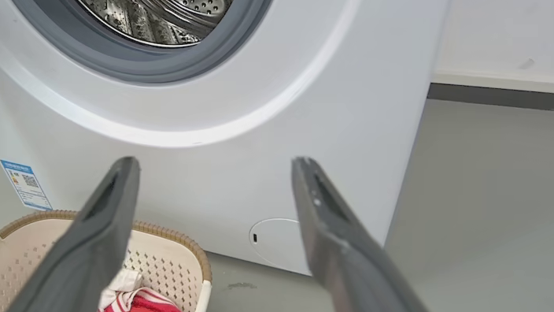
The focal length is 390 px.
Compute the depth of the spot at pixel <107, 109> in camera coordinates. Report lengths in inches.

19.0 in.

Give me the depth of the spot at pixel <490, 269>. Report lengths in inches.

25.5 in.

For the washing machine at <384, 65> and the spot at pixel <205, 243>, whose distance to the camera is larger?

The spot at pixel <205, 243>.

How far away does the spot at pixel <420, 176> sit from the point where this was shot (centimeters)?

80.8 cm.

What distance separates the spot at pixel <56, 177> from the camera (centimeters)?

57.7 cm.

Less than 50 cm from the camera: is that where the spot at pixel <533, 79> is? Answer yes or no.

No.

